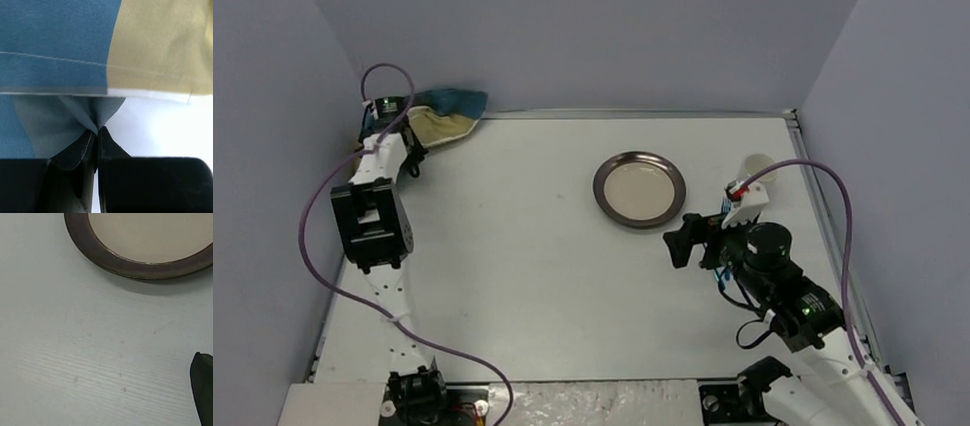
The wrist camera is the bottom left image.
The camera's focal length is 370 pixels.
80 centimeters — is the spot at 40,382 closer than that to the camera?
Yes.
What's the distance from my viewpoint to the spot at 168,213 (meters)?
0.435 meters.
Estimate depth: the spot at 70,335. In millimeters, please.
404 millimeters.
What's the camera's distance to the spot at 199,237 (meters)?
0.416 meters.
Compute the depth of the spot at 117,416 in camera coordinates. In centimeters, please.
36.6 centimeters.
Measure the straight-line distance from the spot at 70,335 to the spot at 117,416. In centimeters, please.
10.1 centimeters.
